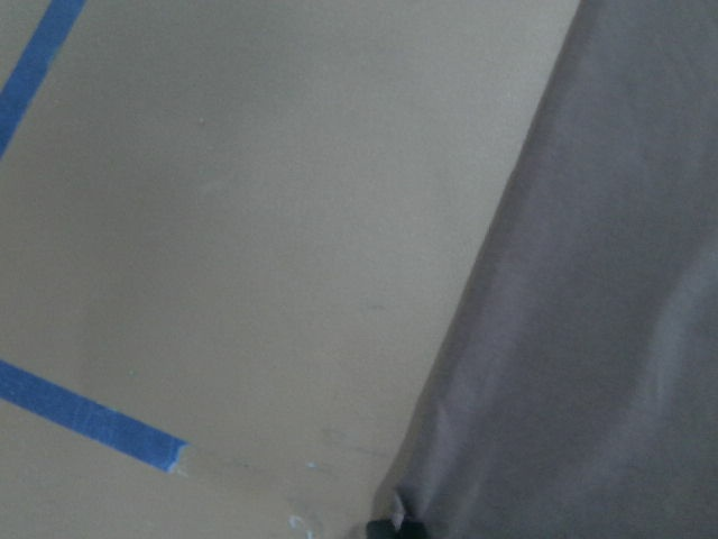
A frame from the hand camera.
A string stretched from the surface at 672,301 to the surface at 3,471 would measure 21.2 cm.
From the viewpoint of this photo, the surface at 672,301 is 16.5 cm away.
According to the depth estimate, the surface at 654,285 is 16.5 cm from the camera.
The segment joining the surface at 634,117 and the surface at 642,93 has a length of 0.9 cm.
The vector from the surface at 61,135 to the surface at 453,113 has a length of 12.6 cm.
